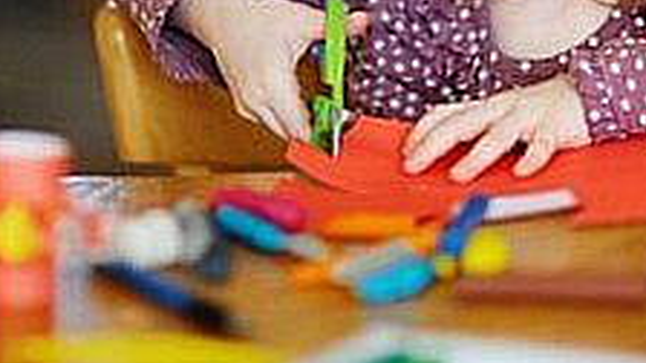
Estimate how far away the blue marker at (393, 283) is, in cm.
177.3
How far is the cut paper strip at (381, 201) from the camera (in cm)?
183.7
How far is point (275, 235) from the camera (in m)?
1.798
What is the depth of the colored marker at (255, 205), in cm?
182.1
